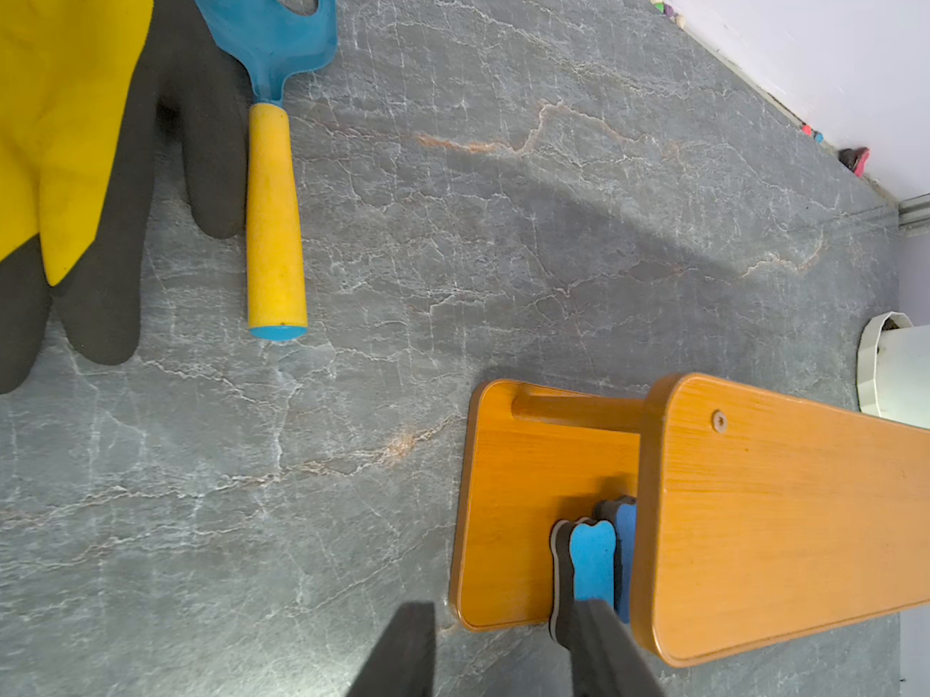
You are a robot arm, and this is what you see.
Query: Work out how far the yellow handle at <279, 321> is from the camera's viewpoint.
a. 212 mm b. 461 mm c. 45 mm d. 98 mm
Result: a.
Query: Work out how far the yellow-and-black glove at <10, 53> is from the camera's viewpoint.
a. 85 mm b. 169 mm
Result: b.
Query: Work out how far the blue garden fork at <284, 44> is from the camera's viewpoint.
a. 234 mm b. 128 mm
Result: a.
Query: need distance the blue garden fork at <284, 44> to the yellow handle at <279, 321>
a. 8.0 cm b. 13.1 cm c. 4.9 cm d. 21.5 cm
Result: b.
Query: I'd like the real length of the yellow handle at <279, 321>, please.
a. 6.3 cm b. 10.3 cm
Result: b.
